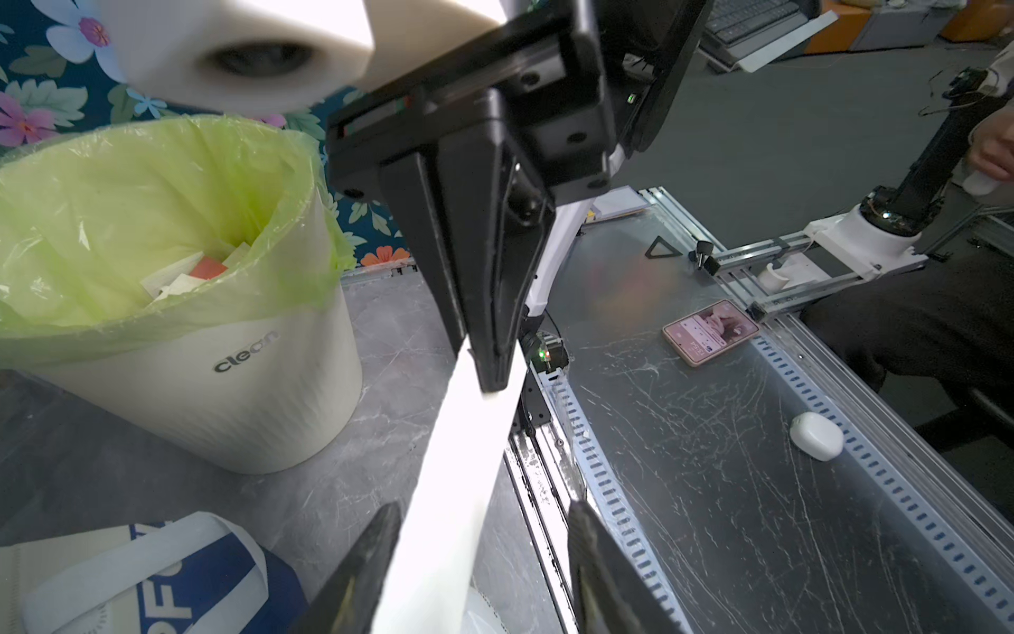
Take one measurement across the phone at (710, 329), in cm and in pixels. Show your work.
Actual span ≈ 7.8 cm
Endpoints: (700, 310), (722, 352)
Span in the image = sqrt((722 - 700)^2 + (352 - 310)^2) = 47 px
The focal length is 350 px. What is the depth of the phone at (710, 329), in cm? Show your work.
Distance = focal length * actual span / span in the image = 350 * 7.8 / 47 = 58.1 cm
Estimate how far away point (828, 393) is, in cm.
55.7
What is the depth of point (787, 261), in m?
0.739
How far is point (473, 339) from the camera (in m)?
0.122
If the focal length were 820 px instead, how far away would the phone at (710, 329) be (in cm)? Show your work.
Distance = focal length * actual span / span in the image = 820 * 7.8 / 47 = 136.1 cm
